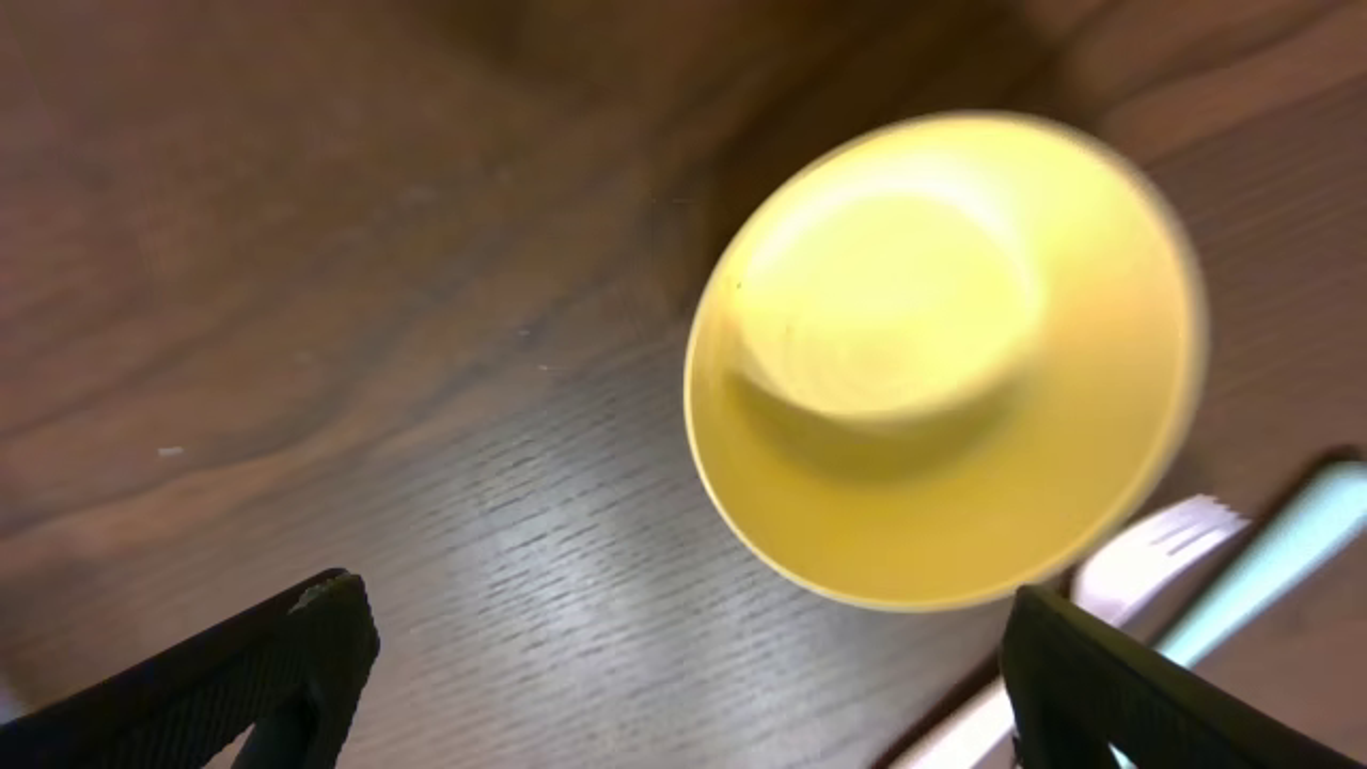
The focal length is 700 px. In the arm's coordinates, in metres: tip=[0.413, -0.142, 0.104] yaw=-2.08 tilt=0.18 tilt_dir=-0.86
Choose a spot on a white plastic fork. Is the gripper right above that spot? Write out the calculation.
White plastic fork: at (1165, 543)
Spot straight below the gripper: (655, 397)
Error right in the picture ≈ 0.168 m
Error up in the picture ≈ -0.051 m
Picture right, in the arm's axes = (cos(yaw), sin(yaw)) = (cos(-2.08), sin(-2.08)) = (-0.487, -0.873)
Picture up, in the arm's axes = (-sin(yaw), cos(yaw)) = (0.873, -0.487)
Move = error right * picture right + error up * picture up = 0.168 * (-0.487, -0.873) + (-0.051) * (0.873, -0.487) = (-0.126, -0.122) m
Goal = tip + move = (0.413, -0.142) + (-0.126, -0.122) = (0.287, -0.264) m
Distance to move = sqrt((-0.126)^2 + (-0.122)^2) = 0.175 m
Lined up (within 0.02 m)? 0.175 >= 0.02, so no
